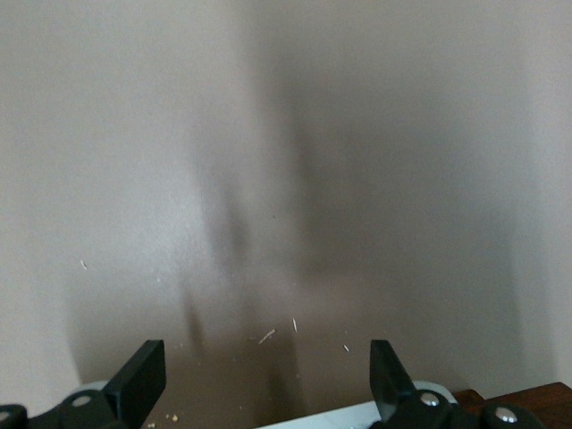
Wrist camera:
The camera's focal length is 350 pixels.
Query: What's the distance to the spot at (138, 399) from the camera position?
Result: 0.126 m.
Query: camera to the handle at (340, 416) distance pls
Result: 0.252 m.
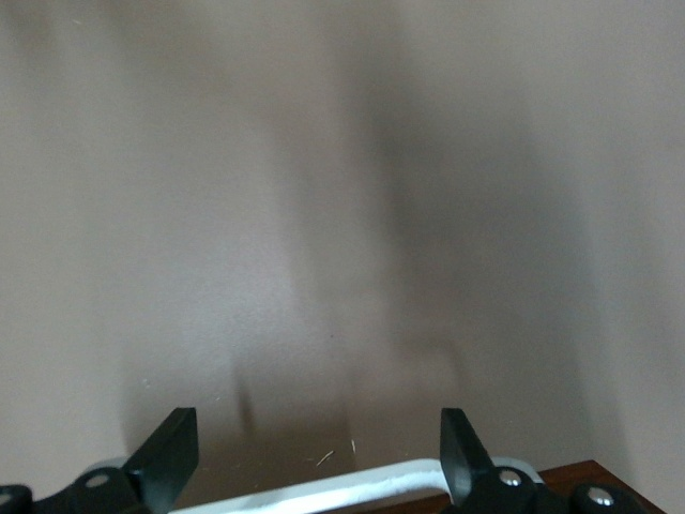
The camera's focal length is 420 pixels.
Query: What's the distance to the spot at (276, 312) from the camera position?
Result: 0.323 m.
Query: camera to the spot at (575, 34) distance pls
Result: 0.331 m.
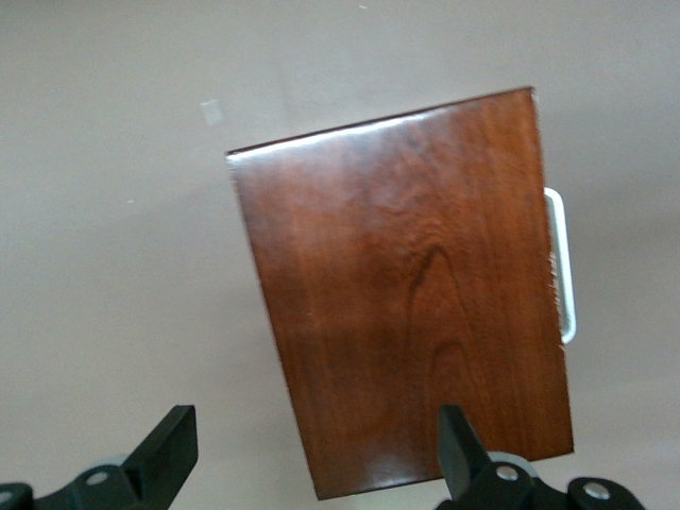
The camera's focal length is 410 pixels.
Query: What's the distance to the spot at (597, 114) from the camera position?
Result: 0.531 m.
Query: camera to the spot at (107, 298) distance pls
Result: 0.580 m.
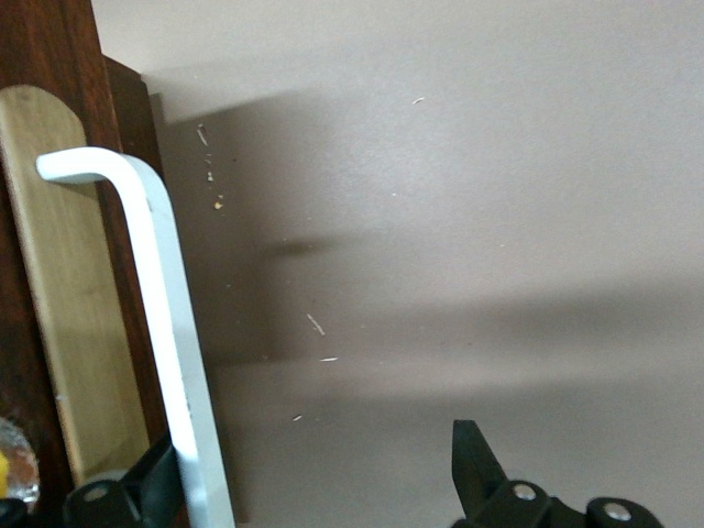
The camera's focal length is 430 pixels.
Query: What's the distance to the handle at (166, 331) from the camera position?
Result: 0.124 m.
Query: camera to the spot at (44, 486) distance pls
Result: 0.135 m.
